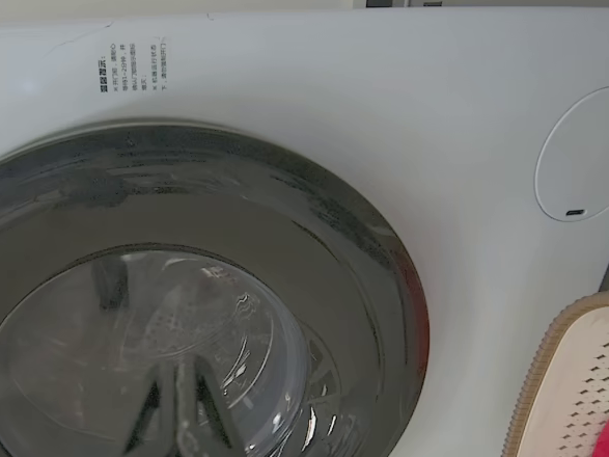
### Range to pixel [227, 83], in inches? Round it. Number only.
14

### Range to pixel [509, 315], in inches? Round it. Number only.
20

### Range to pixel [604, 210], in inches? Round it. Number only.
19

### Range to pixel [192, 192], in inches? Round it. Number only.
13

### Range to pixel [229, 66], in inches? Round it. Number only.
13

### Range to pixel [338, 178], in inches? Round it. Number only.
14

